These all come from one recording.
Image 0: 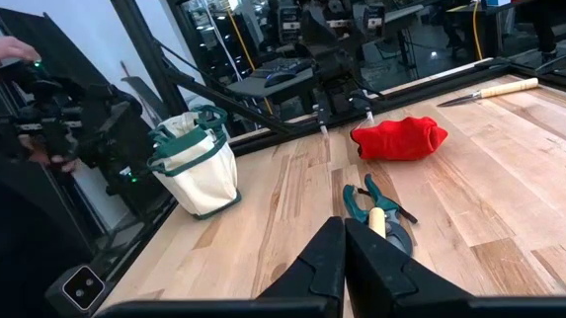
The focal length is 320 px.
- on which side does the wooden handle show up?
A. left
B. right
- B. right
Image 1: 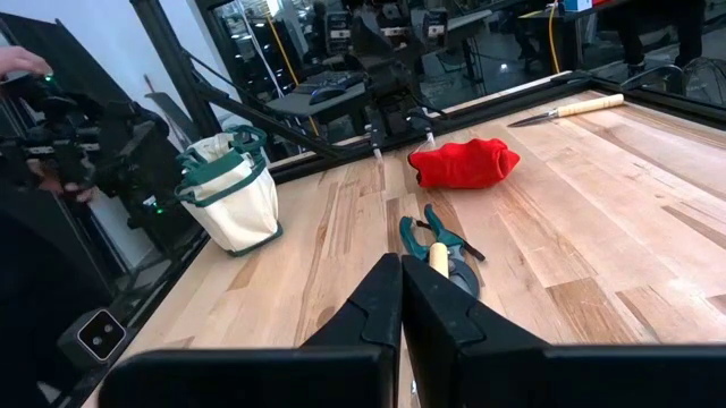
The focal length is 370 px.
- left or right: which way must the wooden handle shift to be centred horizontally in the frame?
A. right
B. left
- B. left
